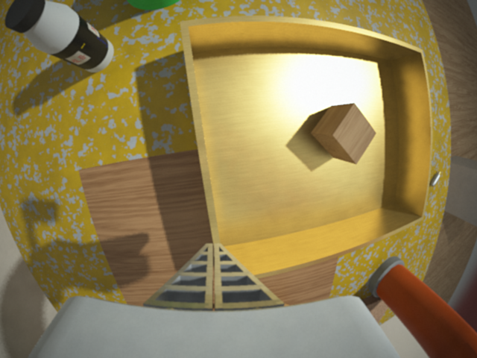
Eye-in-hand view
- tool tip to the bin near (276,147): 0.13 metres.
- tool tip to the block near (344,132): 0.16 metres.
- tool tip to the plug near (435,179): 0.44 metres.
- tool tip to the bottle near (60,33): 0.20 metres.
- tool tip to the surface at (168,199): 0.10 metres.
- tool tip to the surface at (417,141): 0.30 metres.
